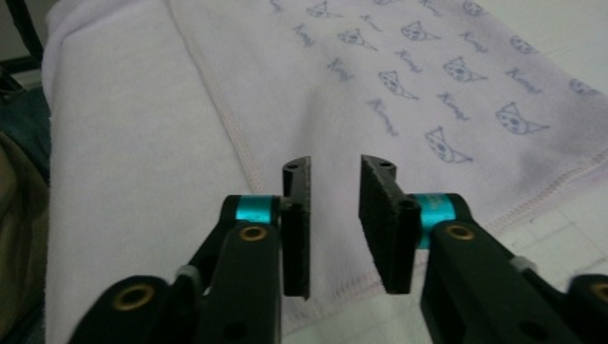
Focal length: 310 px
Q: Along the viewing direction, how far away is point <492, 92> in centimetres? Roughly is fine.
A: Point <492, 92> sits about 21 centimeters away.
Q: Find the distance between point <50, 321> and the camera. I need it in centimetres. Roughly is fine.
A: It's roughly 14 centimeters from the lens.
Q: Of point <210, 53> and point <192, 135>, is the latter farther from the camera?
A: nope
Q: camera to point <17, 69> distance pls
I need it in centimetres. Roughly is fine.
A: Around 110 centimeters.
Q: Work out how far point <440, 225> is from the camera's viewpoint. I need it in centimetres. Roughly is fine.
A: 7 centimeters.
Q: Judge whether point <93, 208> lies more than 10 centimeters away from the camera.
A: yep
